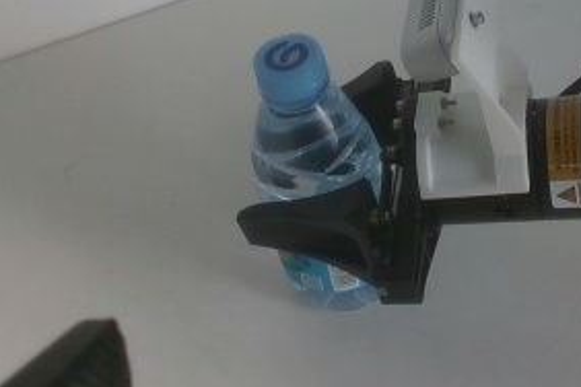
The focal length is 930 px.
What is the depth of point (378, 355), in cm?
48.8
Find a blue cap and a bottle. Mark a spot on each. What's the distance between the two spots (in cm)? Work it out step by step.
Blue cap: pixel (291, 64), depth ≈ 39.8 cm
Bottle: pixel (314, 143), depth ≈ 41.4 cm
Difference in the image plane ≈ 3.5 cm
Depth difference = 41.4 - 39.8 = 1.6 cm
Straight-line distance = √(difference in the image plane² + depth difference²) = √(3.5² + 1.6²) = 3.8 cm
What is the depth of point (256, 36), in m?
0.661
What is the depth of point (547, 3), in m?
0.673
